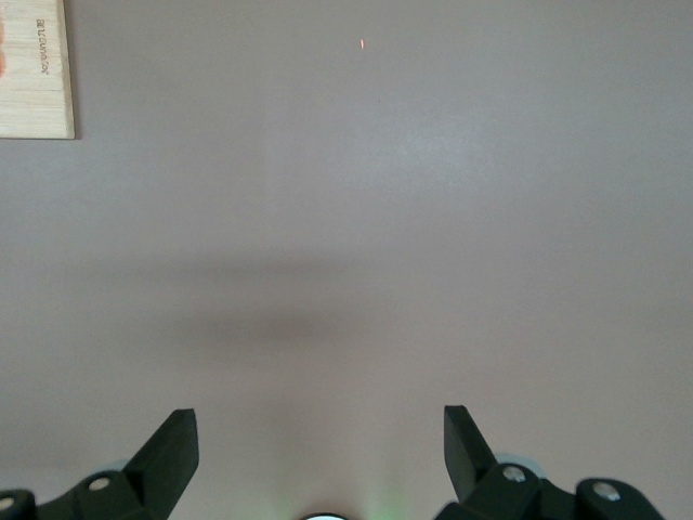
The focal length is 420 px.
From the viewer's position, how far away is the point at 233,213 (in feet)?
2.04

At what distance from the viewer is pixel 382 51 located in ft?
1.90

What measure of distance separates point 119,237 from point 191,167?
156mm

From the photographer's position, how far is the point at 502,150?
0.60 meters

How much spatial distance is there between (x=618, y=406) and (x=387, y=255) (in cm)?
44.2

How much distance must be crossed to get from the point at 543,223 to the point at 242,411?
549mm

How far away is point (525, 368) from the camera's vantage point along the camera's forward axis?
2.134 feet

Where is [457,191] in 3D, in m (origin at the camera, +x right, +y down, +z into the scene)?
(0.157, -0.102, 0.608)

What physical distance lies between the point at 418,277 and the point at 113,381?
515 mm

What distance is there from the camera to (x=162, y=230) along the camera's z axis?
0.63 m

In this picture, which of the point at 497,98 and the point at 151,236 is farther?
the point at 151,236

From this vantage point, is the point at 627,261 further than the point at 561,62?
Yes

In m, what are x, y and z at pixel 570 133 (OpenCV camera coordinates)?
(0.314, -0.182, 0.591)

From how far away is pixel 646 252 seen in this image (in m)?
0.62

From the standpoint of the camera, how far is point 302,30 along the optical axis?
57.6 centimetres

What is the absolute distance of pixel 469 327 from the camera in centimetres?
64.2

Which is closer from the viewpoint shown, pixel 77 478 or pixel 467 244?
pixel 467 244

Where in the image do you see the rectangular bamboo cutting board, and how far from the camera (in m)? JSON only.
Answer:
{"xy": [36, 69], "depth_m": 0.577}
